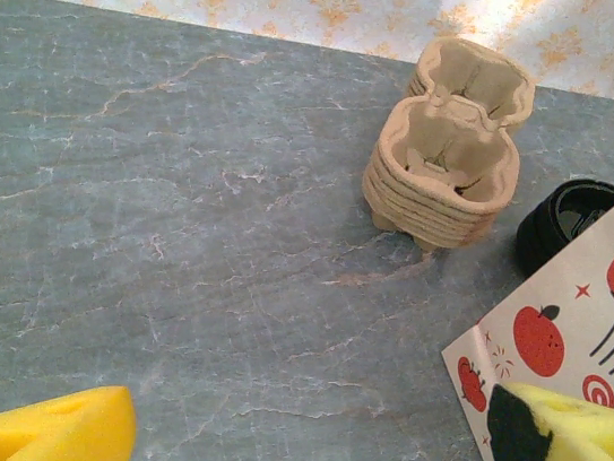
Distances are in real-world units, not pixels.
Distance of the spot at pixel x=164, y=406 relative to the spot at pixel x=59, y=226?
Answer:
around 16.4 centimetres
Determine the additional camera distance of the spot at pixel x=472, y=110 over the spot at pixel x=164, y=406.
Answer:
around 8.6 centimetres
What's the camera's distance to the spot at pixel x=254, y=368?
Answer:
around 30.6 centimetres
Which is farther out, the spot at pixel x=302, y=166 or the spot at pixel x=187, y=374?
Answer:
the spot at pixel x=302, y=166
Compute the depth of the spot at pixel x=59, y=226 in camera coordinates.
Answer:
around 34.0 centimetres
what is distance of the spot at pixel x=127, y=199 to the camera
Answer:
around 36.4 centimetres
Using depth, how far is the spot at pixel x=187, y=374 from the spot at pixel x=254, y=368?
Answer:
around 4.6 centimetres
